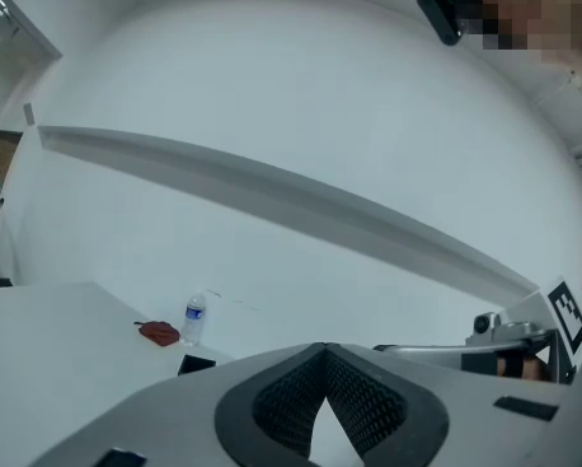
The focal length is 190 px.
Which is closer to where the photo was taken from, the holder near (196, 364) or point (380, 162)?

The holder near (196, 364)

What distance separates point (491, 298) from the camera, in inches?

~22.3 inches

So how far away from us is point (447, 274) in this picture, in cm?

~60.3 centimetres

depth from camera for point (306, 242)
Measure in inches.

~26.4 inches

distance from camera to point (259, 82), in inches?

~23.5 inches

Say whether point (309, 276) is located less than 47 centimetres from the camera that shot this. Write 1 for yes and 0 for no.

0

